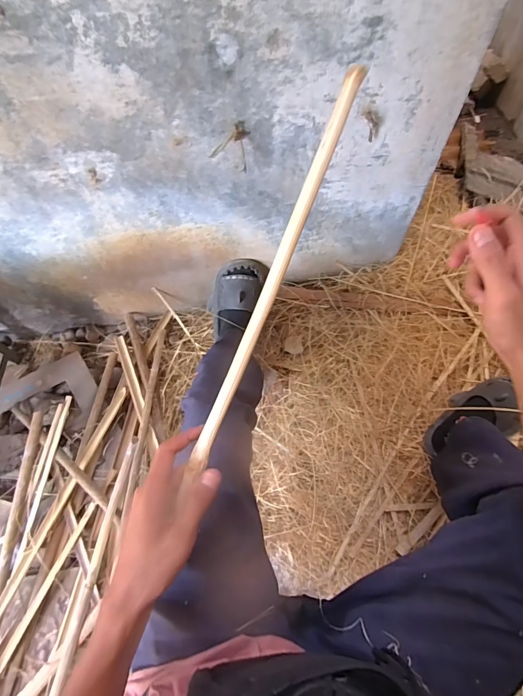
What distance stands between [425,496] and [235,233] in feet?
2.53

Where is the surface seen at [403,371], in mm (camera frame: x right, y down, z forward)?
(371, 60, 928)

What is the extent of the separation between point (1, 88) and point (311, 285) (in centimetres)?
77.8

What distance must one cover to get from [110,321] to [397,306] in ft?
2.82

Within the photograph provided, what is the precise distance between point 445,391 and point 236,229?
2.206 ft

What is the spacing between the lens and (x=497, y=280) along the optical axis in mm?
293

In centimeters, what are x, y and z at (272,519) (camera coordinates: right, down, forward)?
(2.7, 39.6, 83.9)

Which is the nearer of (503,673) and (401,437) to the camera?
(503,673)

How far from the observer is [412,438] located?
0.89 meters

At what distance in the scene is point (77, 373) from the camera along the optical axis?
100.2cm

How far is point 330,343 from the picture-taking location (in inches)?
39.27

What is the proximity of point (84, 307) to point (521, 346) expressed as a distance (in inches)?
40.75

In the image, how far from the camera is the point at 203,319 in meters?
1.10

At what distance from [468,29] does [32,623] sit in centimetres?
136.6

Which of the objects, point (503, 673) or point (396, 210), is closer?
point (503, 673)

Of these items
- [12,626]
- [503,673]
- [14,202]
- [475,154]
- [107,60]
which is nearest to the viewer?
[503,673]

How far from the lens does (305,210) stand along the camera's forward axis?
1.185 feet

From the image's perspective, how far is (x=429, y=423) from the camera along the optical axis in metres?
0.90

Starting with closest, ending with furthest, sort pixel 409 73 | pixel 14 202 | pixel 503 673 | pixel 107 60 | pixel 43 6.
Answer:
1. pixel 503 673
2. pixel 43 6
3. pixel 107 60
4. pixel 409 73
5. pixel 14 202

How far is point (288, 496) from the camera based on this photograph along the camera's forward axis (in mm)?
850

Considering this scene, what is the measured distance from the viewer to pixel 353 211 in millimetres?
850

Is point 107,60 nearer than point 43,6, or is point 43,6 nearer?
point 43,6

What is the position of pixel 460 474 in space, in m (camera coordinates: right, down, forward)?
(0.345, 0.219, 0.618)
